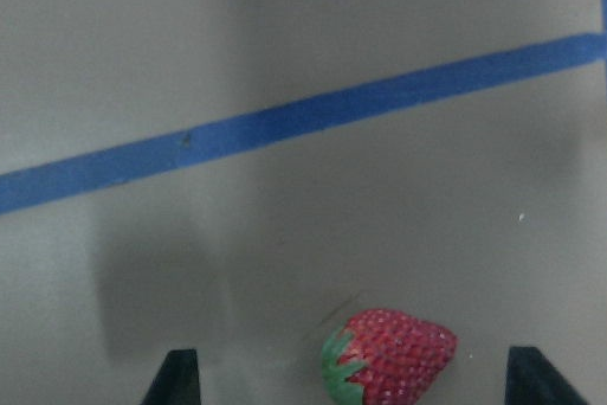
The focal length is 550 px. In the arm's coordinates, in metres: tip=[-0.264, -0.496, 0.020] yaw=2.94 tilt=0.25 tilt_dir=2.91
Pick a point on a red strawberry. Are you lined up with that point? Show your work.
Red strawberry: pixel (380, 361)
Going straight down, the gripper lands at: (352, 366)
Gap right in the image ≈ 0.006 m
Gap up in the image ≈ 0.005 m
Image right, in the arm's axes = (cos(yaw), sin(yaw)) = (cos(2.94), sin(2.94)) = (-0.980, 0.200)
Image up, in the arm's axes = (-sin(yaw), cos(yaw)) = (-0.200, -0.980)
Move = gap right × image right + gap up × image up = 0.006 × (-0.980, 0.200) + 0.005 × (-0.200, -0.980) = (-0.007, -0.004) m
Goal = tip + move = (-0.264, -0.496) + (-0.007, -0.004) = (-0.271, -0.500) m
Distance to move = √((-0.007)² + (-0.004)²) = 0.008 m
Lined up (within 0.02 m)? 0.008 < 0.02, so yes
